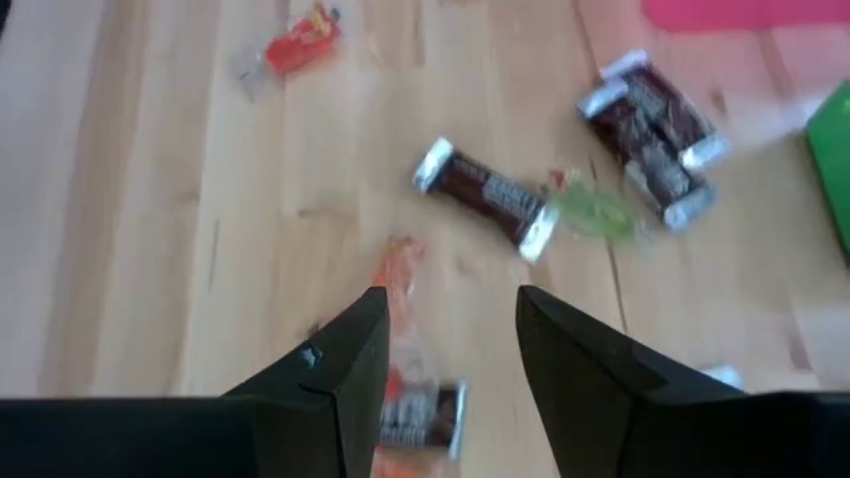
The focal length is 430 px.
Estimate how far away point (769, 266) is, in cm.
22.3
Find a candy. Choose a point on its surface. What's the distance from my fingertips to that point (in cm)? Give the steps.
Where the fingertips would meet: at (465, 309), depth ≈ 10.9 cm
Candy: at (485, 195), depth ≈ 23.1 cm
Forward = object depth - fingertip depth = 23.1 - 10.9 = 12.2 cm
Right of the fingertips ≈ 2.2 cm
Down from the fingertips ≈ -4.0 cm
Distance = sqrt(forward^2 + right^2 + down^2) = sqrt(12.2^2 + 2.2^2 + (-4.0)^2) = 13.0 cm
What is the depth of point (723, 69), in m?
0.262
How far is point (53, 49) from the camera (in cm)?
27.5
